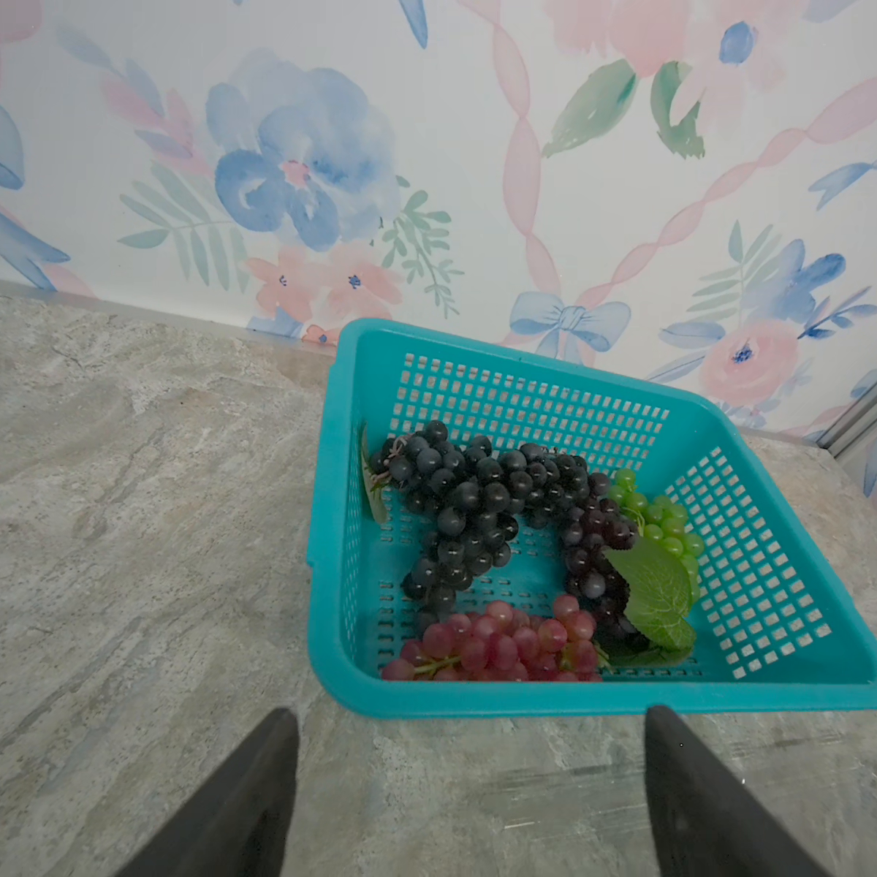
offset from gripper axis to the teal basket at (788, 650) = 0.227 metres to the right, 0.193 metres down
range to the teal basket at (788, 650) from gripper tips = 0.354 metres
